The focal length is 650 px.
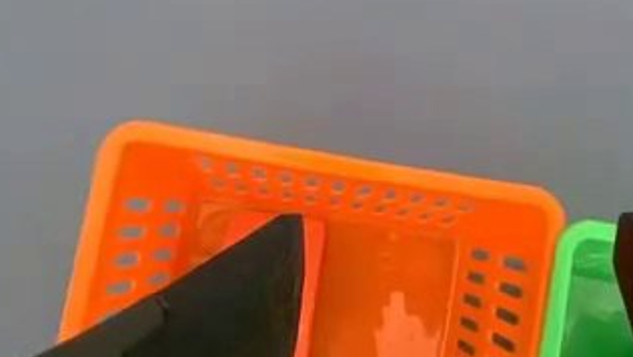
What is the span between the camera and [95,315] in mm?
160

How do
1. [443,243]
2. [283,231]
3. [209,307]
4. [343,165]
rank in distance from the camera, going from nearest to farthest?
[209,307], [283,231], [343,165], [443,243]

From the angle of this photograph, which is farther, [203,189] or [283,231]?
[203,189]

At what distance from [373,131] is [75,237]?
9.8 cm

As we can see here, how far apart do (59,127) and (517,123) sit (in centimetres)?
14.7

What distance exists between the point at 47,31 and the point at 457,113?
5.28 inches

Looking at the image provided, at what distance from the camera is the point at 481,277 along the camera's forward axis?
0.187 metres

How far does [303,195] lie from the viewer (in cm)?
18.2

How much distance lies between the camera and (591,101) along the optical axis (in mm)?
210

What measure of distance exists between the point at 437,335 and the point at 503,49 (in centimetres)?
9.6

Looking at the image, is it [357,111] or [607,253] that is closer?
[607,253]

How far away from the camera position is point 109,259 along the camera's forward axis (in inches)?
6.32

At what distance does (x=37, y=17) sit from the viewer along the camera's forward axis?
21.4 cm

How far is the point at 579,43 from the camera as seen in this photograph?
8.32 inches

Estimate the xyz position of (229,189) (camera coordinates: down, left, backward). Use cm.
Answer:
(0.3, 2.4, -19.0)

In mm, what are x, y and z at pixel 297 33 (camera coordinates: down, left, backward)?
(-48, 6, -213)

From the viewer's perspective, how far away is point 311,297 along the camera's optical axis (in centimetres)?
20.4

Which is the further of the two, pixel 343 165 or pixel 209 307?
pixel 343 165

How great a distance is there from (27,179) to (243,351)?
157mm

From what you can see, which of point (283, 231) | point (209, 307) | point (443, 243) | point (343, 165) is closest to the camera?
point (209, 307)

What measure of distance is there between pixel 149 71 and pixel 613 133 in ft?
0.509

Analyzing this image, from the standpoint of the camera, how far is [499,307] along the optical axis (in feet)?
0.568

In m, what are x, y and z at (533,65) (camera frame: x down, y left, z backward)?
(-0.038, -0.074, -0.211)
